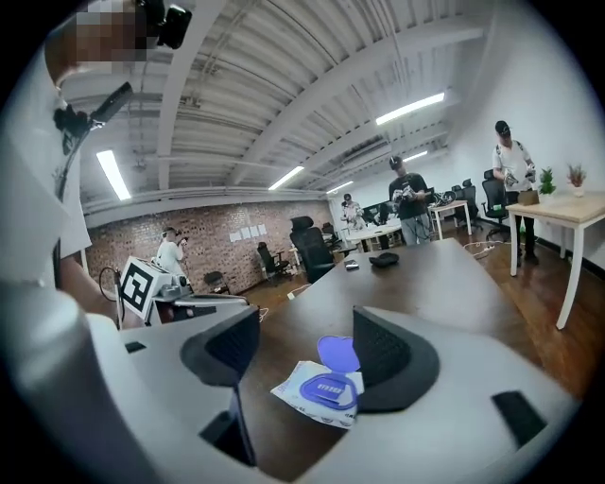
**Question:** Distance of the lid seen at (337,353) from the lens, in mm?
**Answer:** 296 mm

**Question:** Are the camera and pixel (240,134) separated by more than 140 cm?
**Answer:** yes

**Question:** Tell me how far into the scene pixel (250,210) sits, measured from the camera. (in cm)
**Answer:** 416.7 cm

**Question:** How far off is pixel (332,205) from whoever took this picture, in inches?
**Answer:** 214.8 in

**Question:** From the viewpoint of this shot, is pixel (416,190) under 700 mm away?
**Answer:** no

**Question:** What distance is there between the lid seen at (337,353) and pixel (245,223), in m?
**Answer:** 4.145 m

